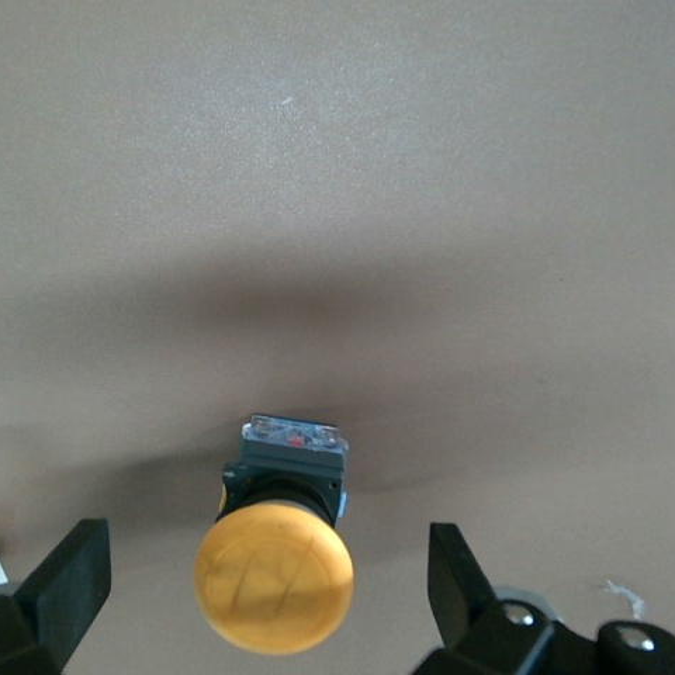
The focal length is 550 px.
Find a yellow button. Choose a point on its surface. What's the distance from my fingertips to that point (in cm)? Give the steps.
Where the fingertips would meet: pixel (274, 537), depth ≈ 16.4 cm
Yellow button: pixel (273, 570), depth ≈ 12.6 cm
Forward = object depth − fingertip depth = 12.6 − 16.4 = -3.8 cm
Right of the fingertips ≈ 0.2 cm
Down from the fingertips ≈ -0.6 cm
Total distance = √(forward² + right² + down²) = √((-3.8)² + 0.2² + (-0.6)²) = 3.9 cm
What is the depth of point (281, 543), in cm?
12.5
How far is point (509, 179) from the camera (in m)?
0.186
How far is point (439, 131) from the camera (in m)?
0.182
